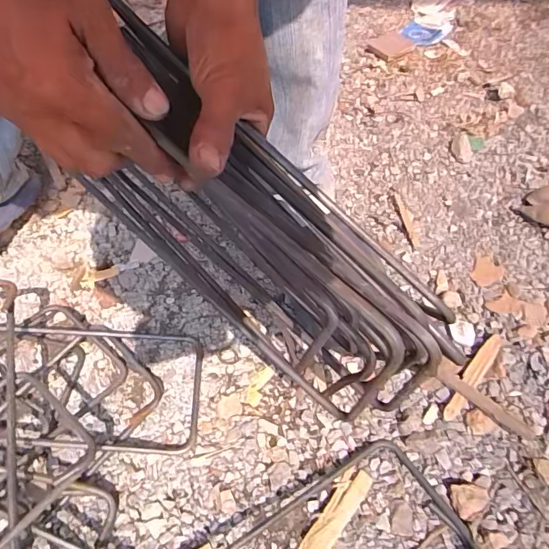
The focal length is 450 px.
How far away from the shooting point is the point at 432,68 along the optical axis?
73.6 centimetres

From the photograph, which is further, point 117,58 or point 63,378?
point 63,378

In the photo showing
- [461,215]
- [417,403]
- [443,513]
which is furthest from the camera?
[461,215]

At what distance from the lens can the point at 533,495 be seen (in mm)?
398

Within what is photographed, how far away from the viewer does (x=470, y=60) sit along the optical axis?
0.74 meters

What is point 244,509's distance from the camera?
16.36 inches

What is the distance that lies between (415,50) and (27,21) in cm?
70.1

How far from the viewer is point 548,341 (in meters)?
0.47

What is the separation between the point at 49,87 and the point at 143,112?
50mm

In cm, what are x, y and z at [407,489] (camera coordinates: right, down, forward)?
(12.2, 19.7, 41.2)

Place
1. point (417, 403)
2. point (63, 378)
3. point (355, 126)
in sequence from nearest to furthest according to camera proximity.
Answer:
1. point (417, 403)
2. point (63, 378)
3. point (355, 126)

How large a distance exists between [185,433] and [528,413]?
0.34 metres

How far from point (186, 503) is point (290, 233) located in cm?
27.7

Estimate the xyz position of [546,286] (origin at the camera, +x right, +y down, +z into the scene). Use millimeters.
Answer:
(306, 13, 508)

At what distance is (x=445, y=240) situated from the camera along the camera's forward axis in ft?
1.83

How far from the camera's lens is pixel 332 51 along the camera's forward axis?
1.275 feet

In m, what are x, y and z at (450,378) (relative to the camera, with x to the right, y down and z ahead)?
(0.177, 0.104, 0.453)

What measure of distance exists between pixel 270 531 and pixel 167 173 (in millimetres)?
326

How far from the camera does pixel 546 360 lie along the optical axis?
458 mm

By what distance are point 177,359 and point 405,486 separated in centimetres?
26.5

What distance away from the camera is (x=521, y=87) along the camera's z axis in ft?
2.27

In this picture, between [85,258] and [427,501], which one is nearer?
[427,501]

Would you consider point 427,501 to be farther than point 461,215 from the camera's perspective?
No
